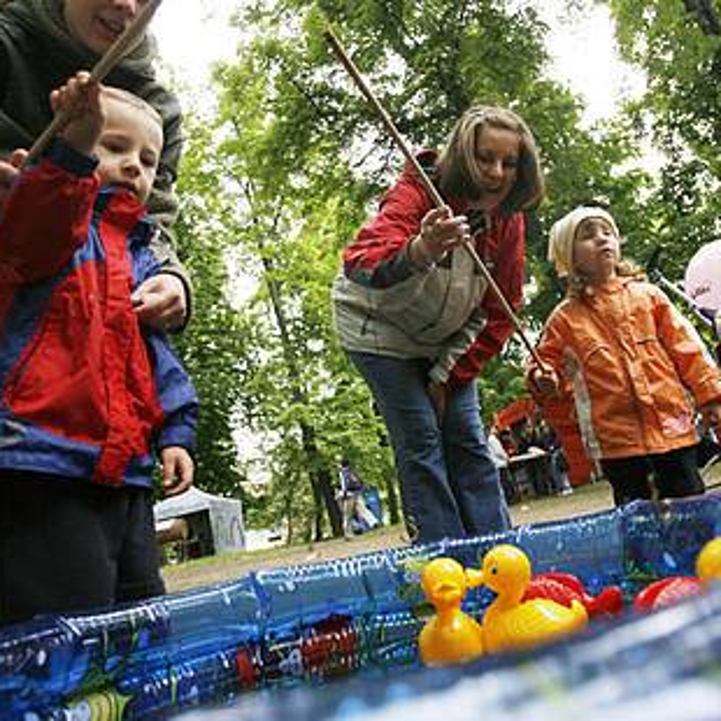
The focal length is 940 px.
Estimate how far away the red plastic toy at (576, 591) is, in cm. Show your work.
Edge pixels: (530, 582), (623, 607)
True size ≈ 11.3 cm
Apparent size = √((623 - 530)² + (607 - 582)²) = 96 px
Depth = focal length · true size / apparent size = 940 · 11.3 / 96 = 110.6 cm
